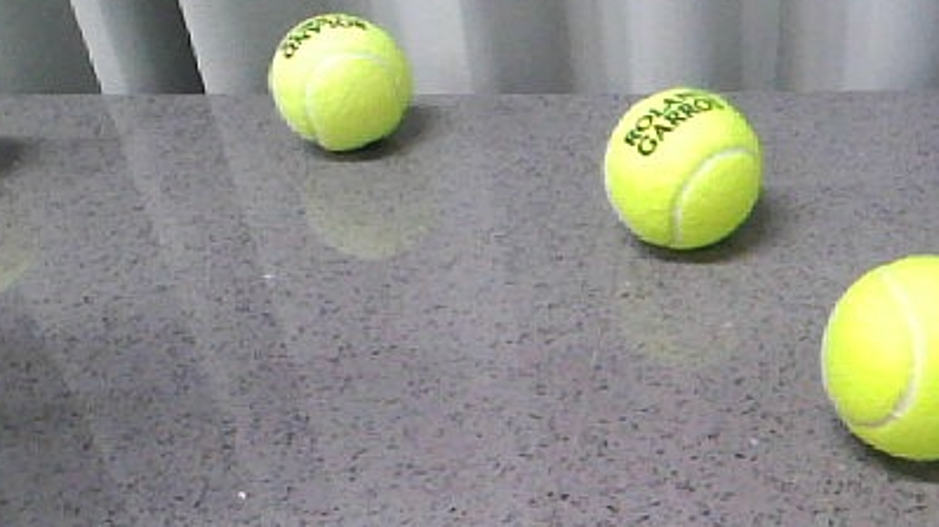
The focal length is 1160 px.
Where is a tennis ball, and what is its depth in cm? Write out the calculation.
Location: (930, 335)
Edge pixels: (927, 257), (927, 459)
Span in pixels = 459 − 257 = 202 px
Real span ≈ 6.4 cm
Distance from the camera = focal length × real span / span in pixels = 1160 × 6.4 / 202 = 36.8 cm
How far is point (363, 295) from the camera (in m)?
0.493
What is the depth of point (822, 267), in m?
0.491
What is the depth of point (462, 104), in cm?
65.3
